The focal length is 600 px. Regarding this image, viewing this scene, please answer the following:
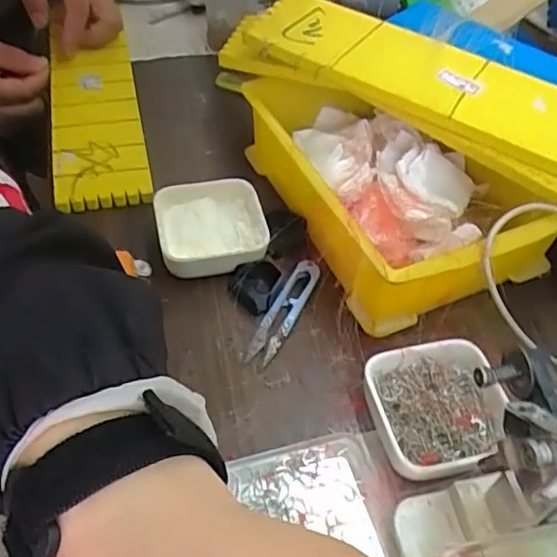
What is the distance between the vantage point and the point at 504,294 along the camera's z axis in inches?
18.61

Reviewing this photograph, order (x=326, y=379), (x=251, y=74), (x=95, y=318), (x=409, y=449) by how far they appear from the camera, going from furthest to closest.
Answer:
(x=251, y=74) > (x=326, y=379) > (x=409, y=449) > (x=95, y=318)

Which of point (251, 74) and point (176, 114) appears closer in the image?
point (251, 74)

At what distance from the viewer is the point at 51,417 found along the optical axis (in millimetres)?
192

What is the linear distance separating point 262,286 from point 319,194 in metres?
0.085

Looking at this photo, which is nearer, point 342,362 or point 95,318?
point 95,318

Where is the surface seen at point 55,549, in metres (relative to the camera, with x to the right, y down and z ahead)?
(-0.065, 0.078, 0.172)

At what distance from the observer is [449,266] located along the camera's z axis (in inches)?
15.21

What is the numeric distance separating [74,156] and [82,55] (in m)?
0.181

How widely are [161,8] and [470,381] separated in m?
0.602

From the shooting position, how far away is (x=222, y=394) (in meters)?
0.396

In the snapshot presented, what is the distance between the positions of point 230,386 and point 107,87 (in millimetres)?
368

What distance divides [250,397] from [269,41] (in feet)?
0.953

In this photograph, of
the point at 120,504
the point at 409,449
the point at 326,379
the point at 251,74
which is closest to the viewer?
the point at 120,504

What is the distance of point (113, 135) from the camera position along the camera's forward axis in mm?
554

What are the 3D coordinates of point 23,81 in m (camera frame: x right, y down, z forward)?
(-0.259, -0.200, 0.603)

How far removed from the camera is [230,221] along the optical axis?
491 millimetres

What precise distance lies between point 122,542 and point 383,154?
1.307 ft

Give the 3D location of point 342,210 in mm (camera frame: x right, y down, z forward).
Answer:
(44, -47, 410)

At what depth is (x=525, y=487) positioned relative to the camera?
254mm

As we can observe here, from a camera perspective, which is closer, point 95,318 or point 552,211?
point 95,318

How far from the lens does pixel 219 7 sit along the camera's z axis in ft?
2.222

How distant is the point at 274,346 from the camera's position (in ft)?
1.392
